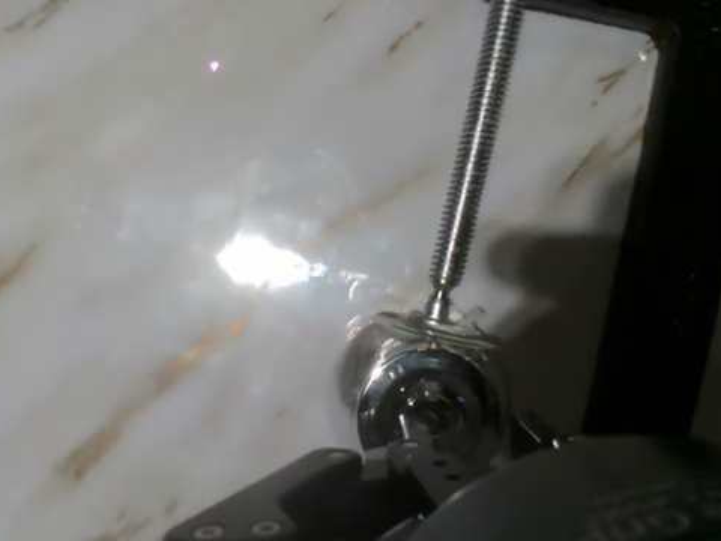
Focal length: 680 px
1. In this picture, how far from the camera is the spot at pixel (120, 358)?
0.331 metres
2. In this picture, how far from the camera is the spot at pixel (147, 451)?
0.331 metres
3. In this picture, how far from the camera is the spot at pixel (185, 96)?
0.328 metres
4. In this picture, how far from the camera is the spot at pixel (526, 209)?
0.329 metres
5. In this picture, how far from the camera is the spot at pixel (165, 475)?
0.331 metres
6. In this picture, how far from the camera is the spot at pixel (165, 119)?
0.329 metres
